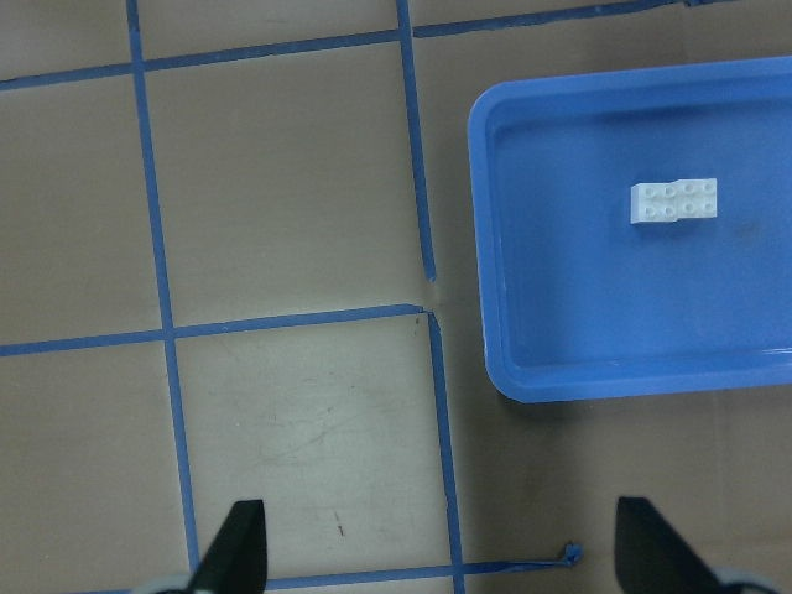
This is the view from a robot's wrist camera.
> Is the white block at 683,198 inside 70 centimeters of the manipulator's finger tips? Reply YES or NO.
YES
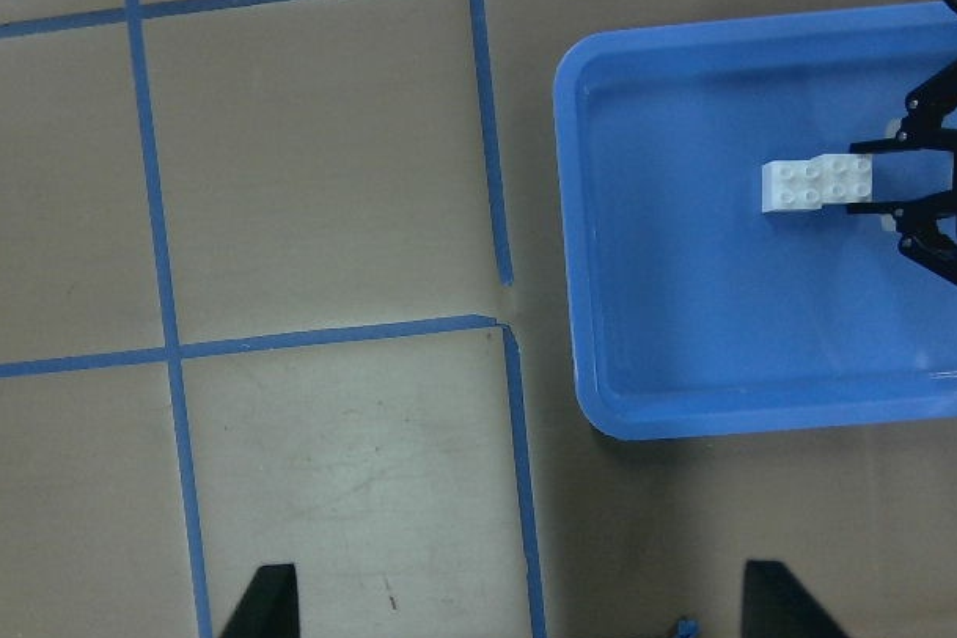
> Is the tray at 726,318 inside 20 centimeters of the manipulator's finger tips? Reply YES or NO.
NO
